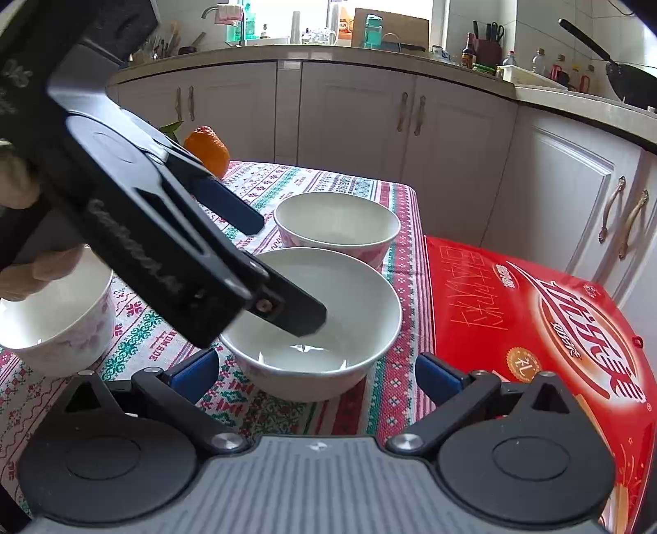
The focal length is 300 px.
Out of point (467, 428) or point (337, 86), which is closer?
point (467, 428)

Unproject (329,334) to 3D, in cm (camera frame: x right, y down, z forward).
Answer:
(0.8, 3.7, 21.1)

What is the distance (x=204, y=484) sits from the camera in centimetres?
4.0

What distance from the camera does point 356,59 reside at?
2.572 ft

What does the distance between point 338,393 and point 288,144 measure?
1.04 meters

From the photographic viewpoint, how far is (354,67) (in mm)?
821

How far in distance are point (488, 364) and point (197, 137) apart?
0.47 meters

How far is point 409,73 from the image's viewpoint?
31.43 inches

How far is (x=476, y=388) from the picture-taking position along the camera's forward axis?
0.265ft

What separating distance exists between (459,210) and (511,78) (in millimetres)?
560

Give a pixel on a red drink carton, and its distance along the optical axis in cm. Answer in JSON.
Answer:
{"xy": [542, 321], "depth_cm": 26.1}

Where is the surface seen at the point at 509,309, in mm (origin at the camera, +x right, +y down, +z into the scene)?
(199, 29, 274)

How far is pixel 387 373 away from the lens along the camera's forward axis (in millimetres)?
197

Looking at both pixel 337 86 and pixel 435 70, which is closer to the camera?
pixel 435 70

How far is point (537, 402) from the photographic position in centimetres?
6.7

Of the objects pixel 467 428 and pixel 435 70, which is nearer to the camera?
pixel 467 428

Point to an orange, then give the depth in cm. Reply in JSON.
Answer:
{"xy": [207, 150], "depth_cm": 41.1}

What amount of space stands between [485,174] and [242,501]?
1.18 meters

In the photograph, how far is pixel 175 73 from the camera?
0.88 metres
